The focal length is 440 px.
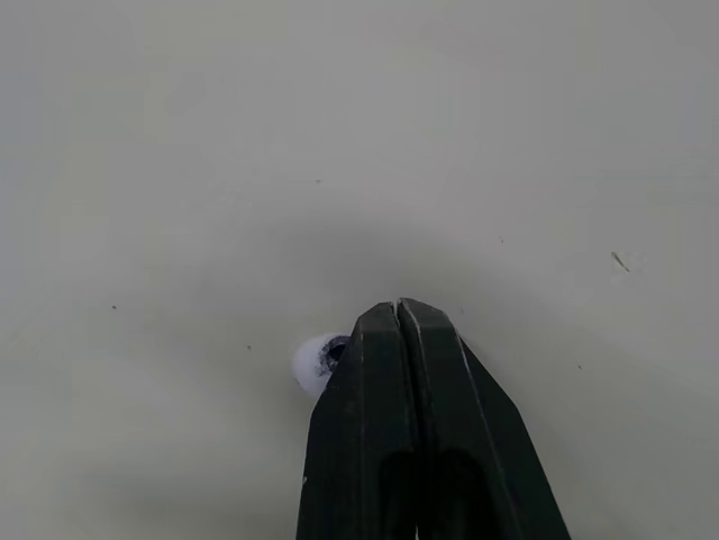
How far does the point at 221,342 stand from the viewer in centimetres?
10.1

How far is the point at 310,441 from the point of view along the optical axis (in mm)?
62

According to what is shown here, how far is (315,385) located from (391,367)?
3.5 centimetres

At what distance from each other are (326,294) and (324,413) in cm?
4.1

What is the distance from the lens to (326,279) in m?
0.10

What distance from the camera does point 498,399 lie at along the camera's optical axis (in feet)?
0.22

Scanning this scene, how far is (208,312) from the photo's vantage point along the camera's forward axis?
0.10m

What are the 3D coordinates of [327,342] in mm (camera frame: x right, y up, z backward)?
(-8, -16, -100)

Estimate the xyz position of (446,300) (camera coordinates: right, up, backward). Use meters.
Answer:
(0.020, -0.007, -0.101)

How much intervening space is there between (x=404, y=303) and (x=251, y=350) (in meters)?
0.04

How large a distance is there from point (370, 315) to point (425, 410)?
24 mm

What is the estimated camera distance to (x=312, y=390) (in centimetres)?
9.8

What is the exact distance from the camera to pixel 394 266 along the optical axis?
0.334 ft

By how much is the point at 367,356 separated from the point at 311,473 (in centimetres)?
1.9

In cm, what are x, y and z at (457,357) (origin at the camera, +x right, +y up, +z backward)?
(1.5, -1.4, -7.0)

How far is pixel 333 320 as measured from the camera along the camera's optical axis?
0.334ft

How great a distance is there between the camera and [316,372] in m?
0.10
